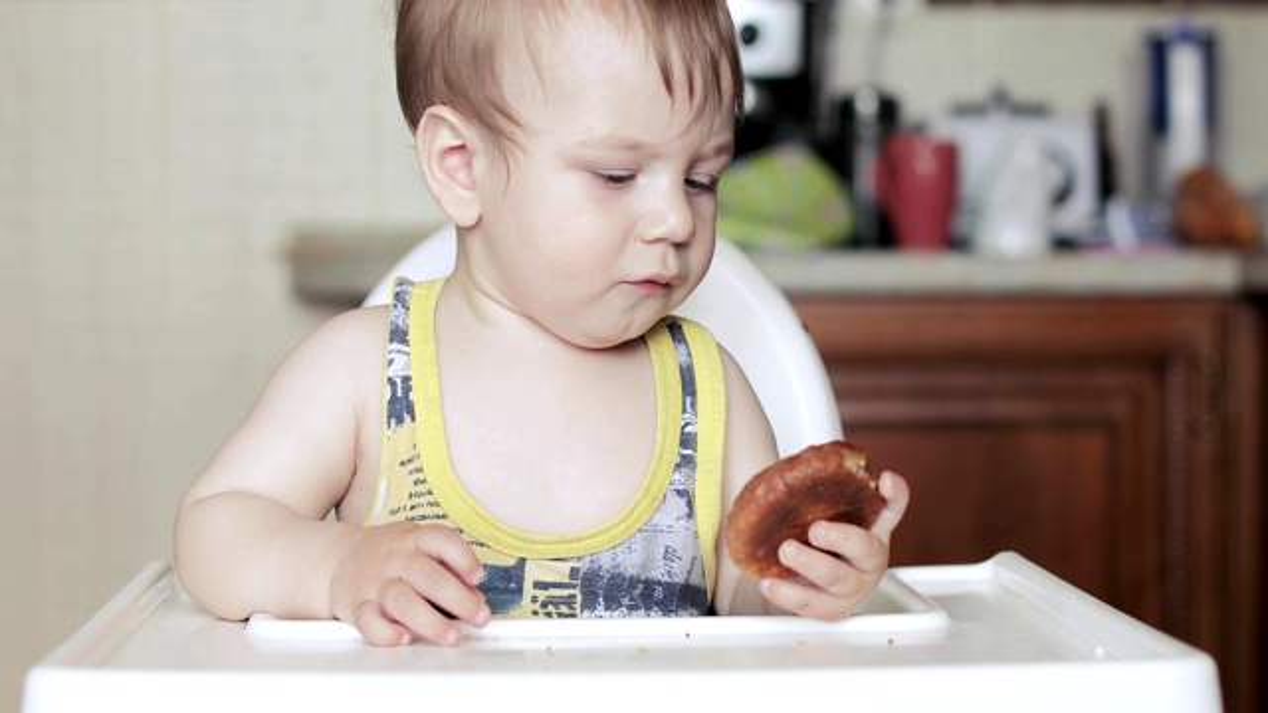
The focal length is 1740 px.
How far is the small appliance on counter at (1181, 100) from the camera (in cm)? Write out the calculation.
Endpoints: (1167, 29), (1171, 195)
Physical size ≈ 24.7 cm
Apparent size = √((1171 − 1167)² + (195 − 29)²) = 166 px
Distance = focal length × physical size ÷ apparent size = 1740 × 24.7 ÷ 166 = 258.9 cm
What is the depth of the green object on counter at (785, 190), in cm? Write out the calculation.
Endpoints: (717, 203), (851, 203)
Physical size ≈ 17.7 cm
Apparent size = 851 − 717 = 134 px
Distance = focal length × physical size ÷ apparent size = 1740 × 17.7 ÷ 134 = 229.8 cm
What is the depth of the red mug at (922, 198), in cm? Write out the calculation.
Endpoints: (917, 133), (917, 250)
Physical size ≈ 15.6 cm
Apparent size = 250 − 133 = 117 px
Distance = focal length × physical size ÷ apparent size = 1740 × 15.6 ÷ 117 = 232.0 cm
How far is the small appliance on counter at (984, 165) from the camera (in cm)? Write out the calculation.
Endpoints: (925, 130), (1096, 130)
Physical size ≈ 24.5 cm
Apparent size = 1096 − 925 = 171 px
Distance = focal length × physical size ÷ apparent size = 1740 × 24.5 ÷ 171 = 249.3 cm
